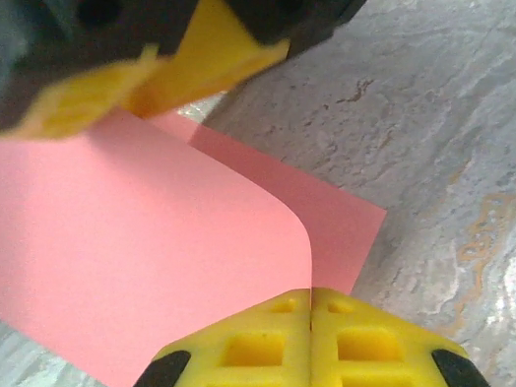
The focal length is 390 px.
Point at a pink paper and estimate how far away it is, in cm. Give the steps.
Pixel: (126, 241)
Edge pixels: (59, 354), (188, 147)
Apparent size = √((188 − 59)² + (354 − 147)²) = 244 px
Actual size ≈ 8.9 cm
Distance from the camera = focal length × actual size / apparent size = 390 × 8.9 / 244 = 14.2 cm
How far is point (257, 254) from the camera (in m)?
0.131
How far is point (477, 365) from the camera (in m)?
0.126
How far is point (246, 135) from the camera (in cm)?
15.0
